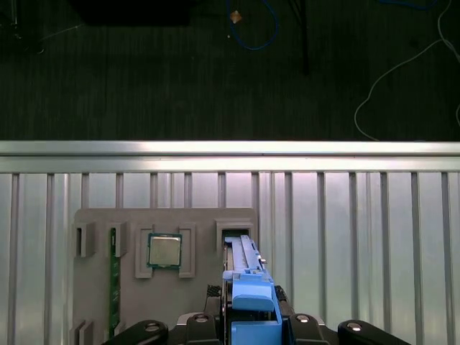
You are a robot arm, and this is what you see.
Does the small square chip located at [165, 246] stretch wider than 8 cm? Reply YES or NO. NO.
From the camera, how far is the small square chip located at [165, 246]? About 31.0 cm.
